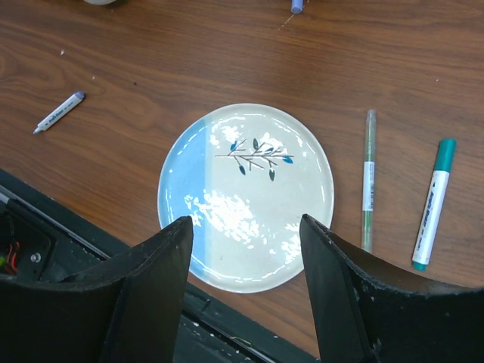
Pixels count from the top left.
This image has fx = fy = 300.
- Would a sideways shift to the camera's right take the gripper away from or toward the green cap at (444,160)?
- Toward.
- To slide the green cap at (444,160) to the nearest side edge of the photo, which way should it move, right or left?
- Right.
